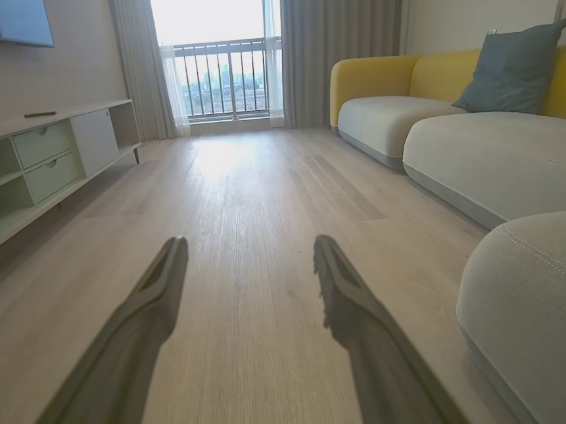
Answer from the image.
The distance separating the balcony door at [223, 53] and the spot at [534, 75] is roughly 2.81 meters.
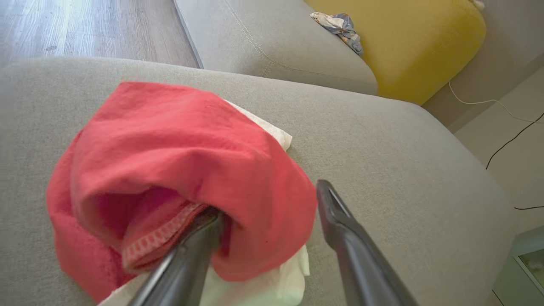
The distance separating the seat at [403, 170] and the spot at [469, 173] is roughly 0.26 meters.
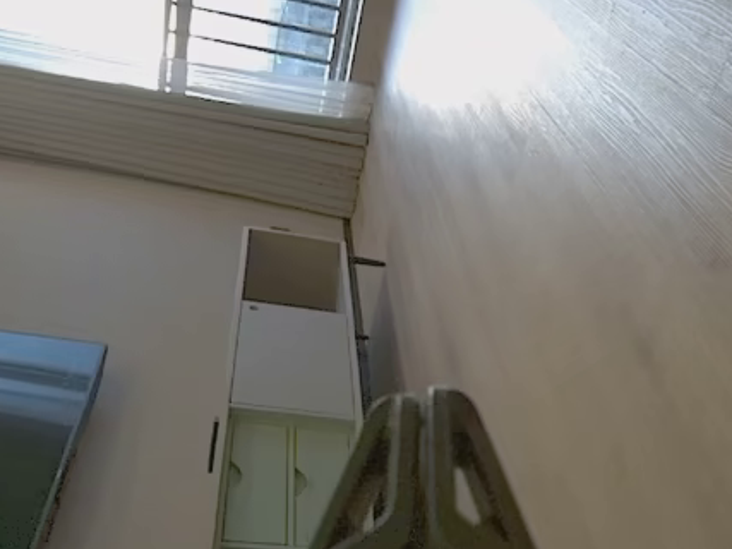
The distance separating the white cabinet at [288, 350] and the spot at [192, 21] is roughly 2.05 meters.
